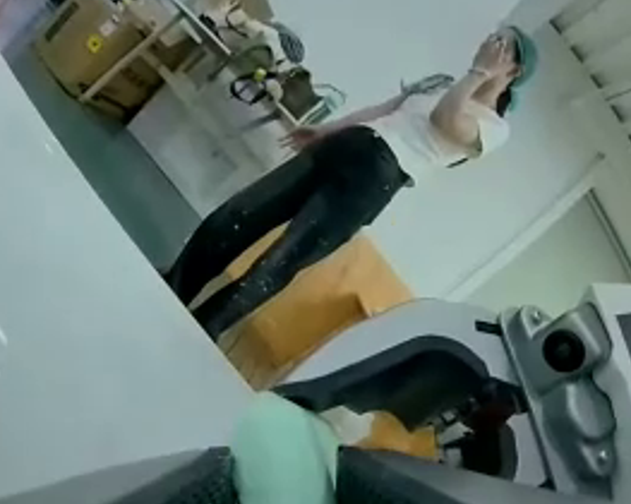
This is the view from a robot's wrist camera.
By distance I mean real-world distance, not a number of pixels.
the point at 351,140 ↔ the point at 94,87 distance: 143 centimetres
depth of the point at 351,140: 104 centimetres
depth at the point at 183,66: 192 centimetres
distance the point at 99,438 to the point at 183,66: 223 centimetres
